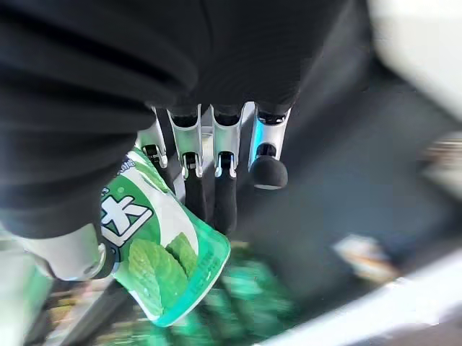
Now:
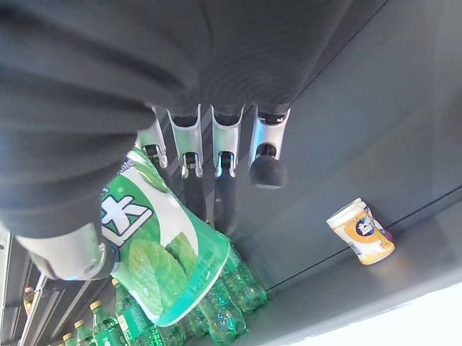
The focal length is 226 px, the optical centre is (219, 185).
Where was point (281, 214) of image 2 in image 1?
[259, 228]
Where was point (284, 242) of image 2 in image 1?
[260, 249]
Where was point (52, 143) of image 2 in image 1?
on the gripper
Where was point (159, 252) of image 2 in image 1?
moved
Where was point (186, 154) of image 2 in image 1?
on the gripper
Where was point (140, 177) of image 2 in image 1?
moved
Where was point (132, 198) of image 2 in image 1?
moved
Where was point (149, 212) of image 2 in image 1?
moved
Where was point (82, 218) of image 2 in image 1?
on the gripper
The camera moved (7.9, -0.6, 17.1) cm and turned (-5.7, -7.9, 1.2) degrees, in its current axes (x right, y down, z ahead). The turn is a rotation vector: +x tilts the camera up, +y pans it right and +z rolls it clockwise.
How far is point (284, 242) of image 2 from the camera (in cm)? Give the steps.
In image 1: (260, 249)
Lens distortion: small
Without the rotation = (260, 249) rotated by (5.7, 7.9, -1.2) degrees = (293, 226)
Shift in y = 226 - 242 = -16 px
Pixels from centre = 226 - 185 = 41 px
Depth = (focal length × move down - pixels from centre × move ahead) / shift = (226 × (-0.6) - 41 × 17.1) / (-16) = (-135.6 - 701.1) / (-16) = -836.7 / (-16) = 52.3 cm
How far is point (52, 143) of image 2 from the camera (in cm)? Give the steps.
In image 1: it moves with the camera, so can't triangulate
Estimated depth ≈ 5.3 cm
